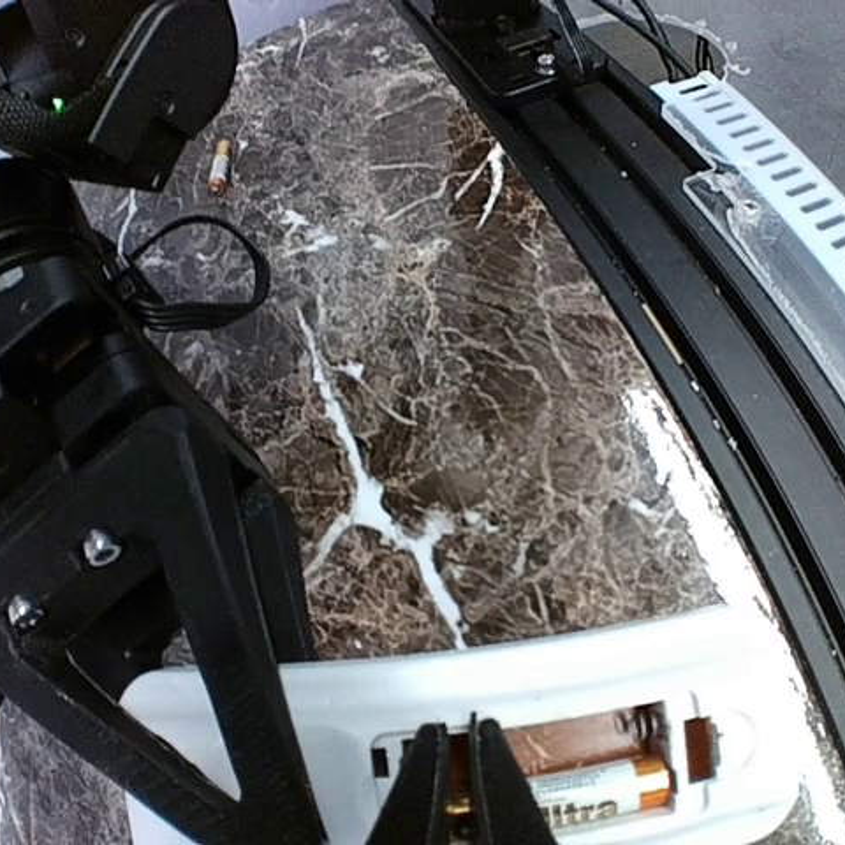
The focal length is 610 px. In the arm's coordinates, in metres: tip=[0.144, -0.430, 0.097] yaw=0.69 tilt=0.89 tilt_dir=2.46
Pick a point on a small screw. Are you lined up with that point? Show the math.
Small screw: at (101, 546)
Spot straight below the gripper: (526, 720)
Gap right in the image ≈ -0.052 m
Gap up in the image ≈ 0.028 m
Image right, in the arm's axes = (cos(yaw), sin(yaw)) = (cos(0.69), sin(0.69)) = (0.771, 0.637)
Image up, in the arm's axes = (-sin(yaw), cos(yaw)) = (-0.637, 0.771)
Move = gap right × image right + gap up × image up = -0.052 × (0.771, 0.637) + 0.028 × (-0.637, 0.771) = (-0.058, -0.012) m
Target = tip + move = (0.144, -0.430) + (-0.058, -0.012) = (0.086, -0.442) m
Distance to move = √((-0.058)² + (-0.012)²) = 0.059 m
Lined up (within 0.02 m)? 0.059 ≥ 0.02, so no
